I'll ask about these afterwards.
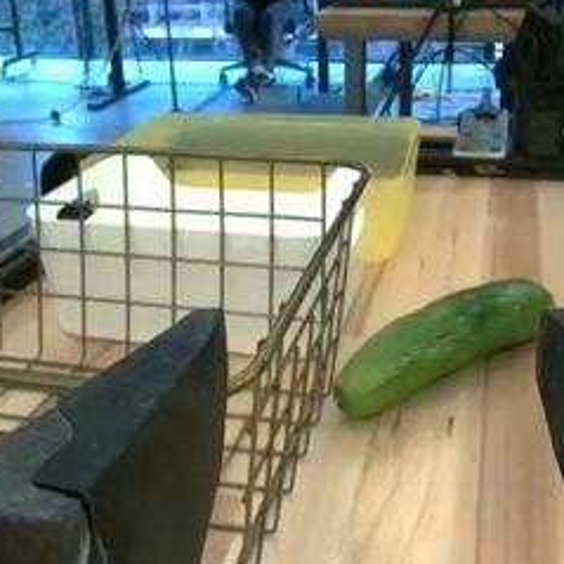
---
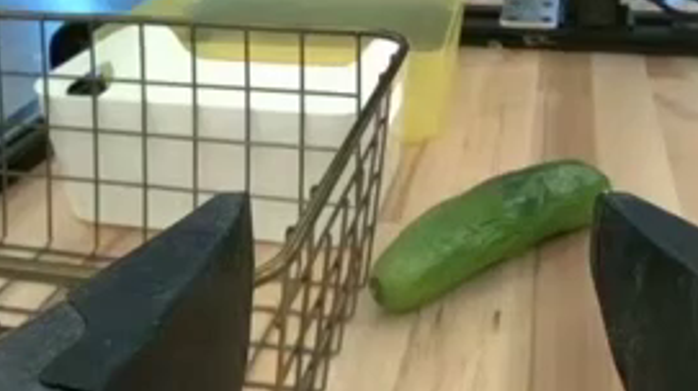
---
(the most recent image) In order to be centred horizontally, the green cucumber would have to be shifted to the left.
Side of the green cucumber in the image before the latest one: right.
